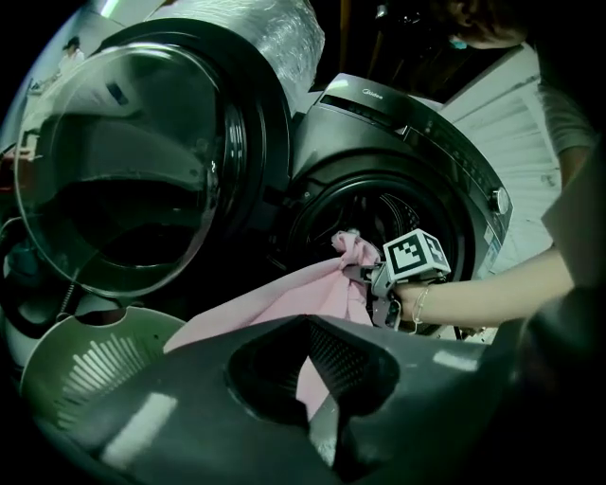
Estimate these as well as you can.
Query: Who's closer to the camera, pixel [352, 165] or pixel [397, 322]?
Result: pixel [397, 322]
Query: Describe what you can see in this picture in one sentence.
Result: A person's arm reaches in with a hand-held gripper bearing a black-and-white marker, holding pink fabric in front of a dark front-loading washing machine, with a round glass door open on the left and a green basket below it.
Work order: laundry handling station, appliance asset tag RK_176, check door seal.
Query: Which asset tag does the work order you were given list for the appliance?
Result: The work order lists the asset tag RK_176.
Query: Estimate the true distance between the washing machine at [406, 142] and pixel [241, 214]. Give it in millimetres.
Result: 327
Query: what depth is pixel [275, 147] at
Give it in millimetres.
Result: 184
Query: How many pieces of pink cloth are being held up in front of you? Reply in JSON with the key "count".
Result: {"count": 1}
Query: The washing machine at [406, 142] is less than 90 mm from camera, true? Reply YES or NO.
Result: NO
